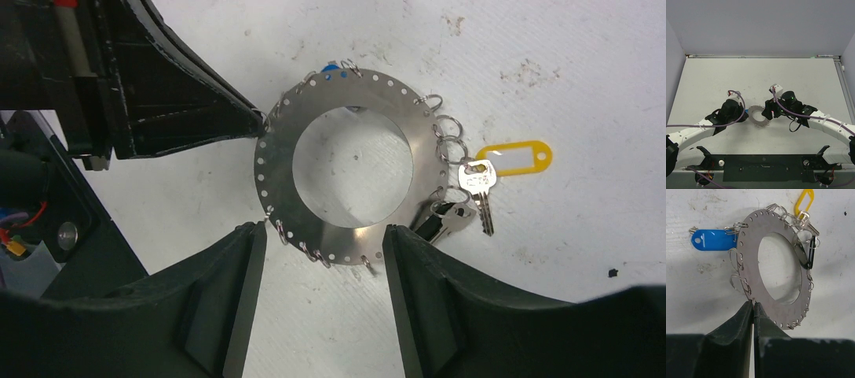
How far is the yellow-tagged key at (481, 184) from the end of the gripper fingers? Give it in centimetres. Roughly is fine. Leave out the unit.
15

